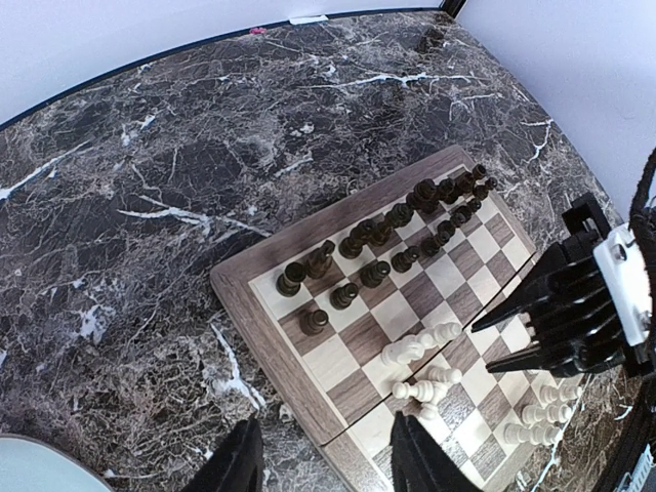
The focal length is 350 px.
- gap fingertips the white pawn at (449, 376): 16.4 cm.
- tool tip to the chessboard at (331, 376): 14.0 cm.
